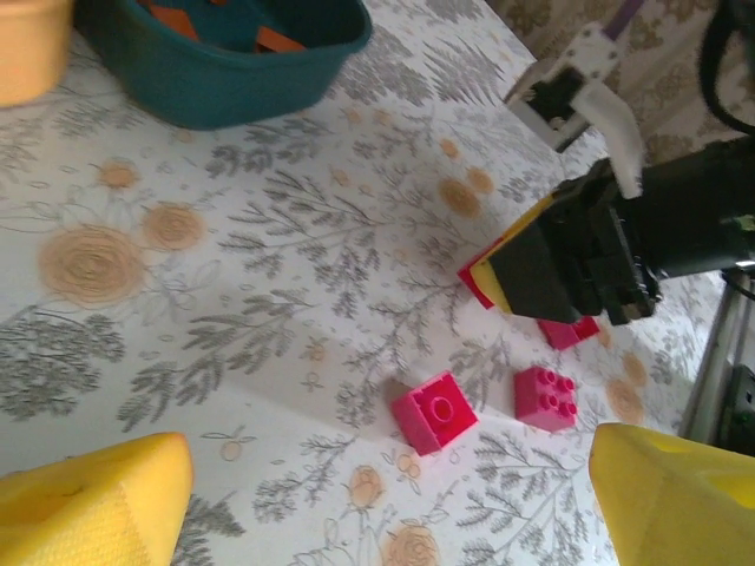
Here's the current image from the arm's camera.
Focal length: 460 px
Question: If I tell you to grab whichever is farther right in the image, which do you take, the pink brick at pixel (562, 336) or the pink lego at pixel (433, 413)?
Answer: The pink brick.

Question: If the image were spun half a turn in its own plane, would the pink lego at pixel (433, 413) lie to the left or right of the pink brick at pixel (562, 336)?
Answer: Right.

